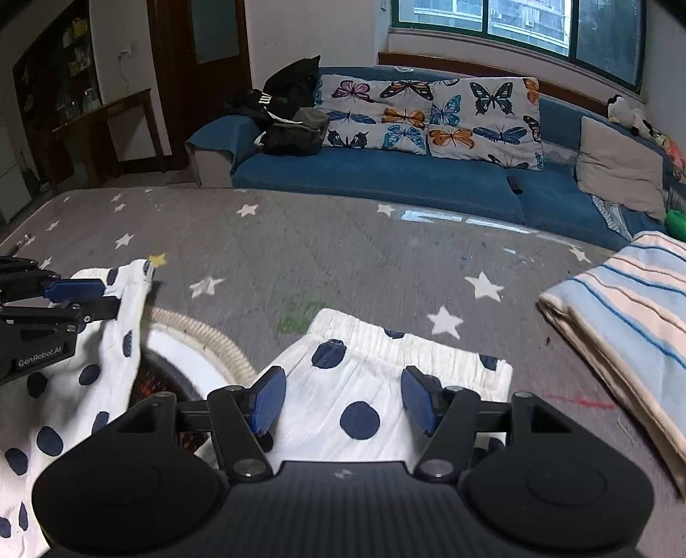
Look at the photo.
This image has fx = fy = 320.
### Estimate how far from the lens the spot at (352, 386) is. Use millimetres.
166 mm.

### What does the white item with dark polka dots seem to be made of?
Soft fabric

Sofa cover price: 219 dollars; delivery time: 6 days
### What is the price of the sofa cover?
219 dollars

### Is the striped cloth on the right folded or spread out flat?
The striped cloth is folded.

### For my depth test, please say which of point (119, 163) and the blue sofa at (386, 172) is the farther object.
Point (119, 163).

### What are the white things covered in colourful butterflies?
Cushions

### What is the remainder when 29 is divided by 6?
The remainder is 5, because 6 times 4 is 24.

